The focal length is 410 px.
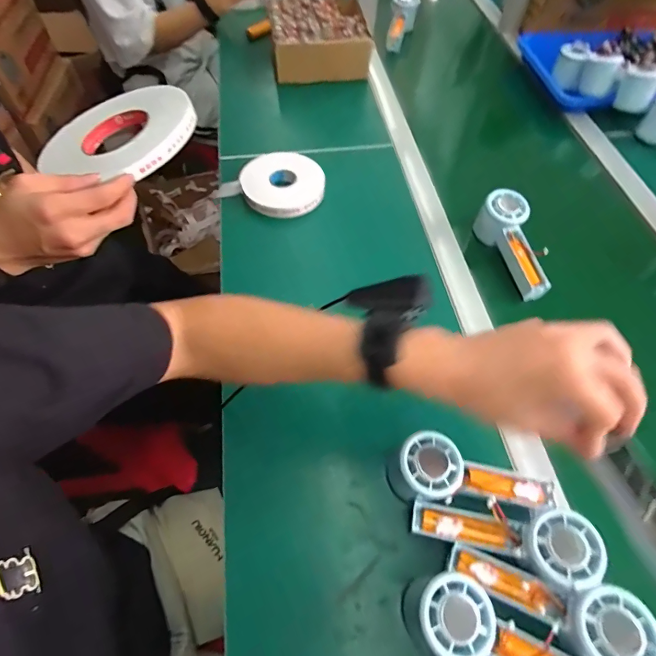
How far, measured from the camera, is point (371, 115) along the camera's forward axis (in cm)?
74.1

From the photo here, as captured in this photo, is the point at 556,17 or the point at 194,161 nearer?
the point at 556,17

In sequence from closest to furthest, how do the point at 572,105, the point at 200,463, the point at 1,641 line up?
the point at 1,641 < the point at 572,105 < the point at 200,463

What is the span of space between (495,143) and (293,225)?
843mm

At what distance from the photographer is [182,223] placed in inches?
51.43

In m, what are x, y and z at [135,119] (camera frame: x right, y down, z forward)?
(-0.216, -0.234, 0.454)

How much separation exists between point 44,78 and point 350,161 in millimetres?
976

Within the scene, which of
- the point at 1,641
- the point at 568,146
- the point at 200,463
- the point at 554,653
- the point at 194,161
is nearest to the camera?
the point at 1,641

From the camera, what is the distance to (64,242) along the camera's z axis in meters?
0.352

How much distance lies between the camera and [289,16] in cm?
80.3

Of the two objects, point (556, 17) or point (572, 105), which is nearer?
point (572, 105)

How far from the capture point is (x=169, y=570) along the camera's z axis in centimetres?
49.9

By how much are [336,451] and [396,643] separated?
0.544 feet

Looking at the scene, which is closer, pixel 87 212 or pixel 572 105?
pixel 87 212

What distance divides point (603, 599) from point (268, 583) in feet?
0.913

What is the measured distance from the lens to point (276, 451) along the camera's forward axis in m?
0.425

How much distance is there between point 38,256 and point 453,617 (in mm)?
459

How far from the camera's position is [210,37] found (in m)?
1.222

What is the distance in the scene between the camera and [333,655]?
33.9 centimetres

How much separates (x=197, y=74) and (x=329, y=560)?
1262 mm

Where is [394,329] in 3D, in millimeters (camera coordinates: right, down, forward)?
(53, 1, 319)

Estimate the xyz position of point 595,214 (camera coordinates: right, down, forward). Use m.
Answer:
(0.573, -0.243, 0.870)

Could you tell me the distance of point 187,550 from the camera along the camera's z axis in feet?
1.739
